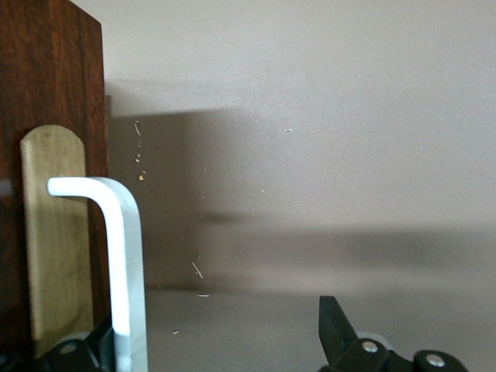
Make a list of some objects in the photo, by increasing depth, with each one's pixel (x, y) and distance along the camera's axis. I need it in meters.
- light wooden plate: [57, 239], 0.126 m
- dark brown wooden block: [51, 72], 0.134 m

